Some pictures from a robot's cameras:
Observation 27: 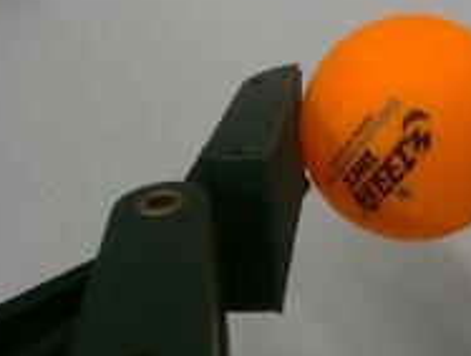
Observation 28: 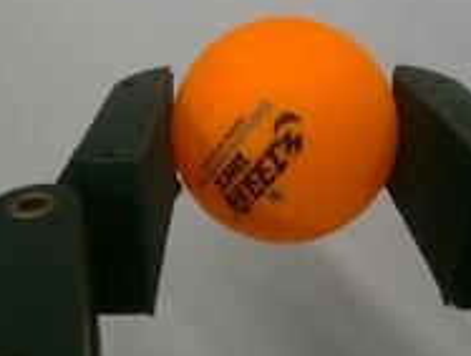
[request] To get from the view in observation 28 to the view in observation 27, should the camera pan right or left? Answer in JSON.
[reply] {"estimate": "left"}
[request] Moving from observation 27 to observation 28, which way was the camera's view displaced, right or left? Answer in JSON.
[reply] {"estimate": "right"}
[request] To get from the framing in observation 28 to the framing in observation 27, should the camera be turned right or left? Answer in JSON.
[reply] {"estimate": "left"}
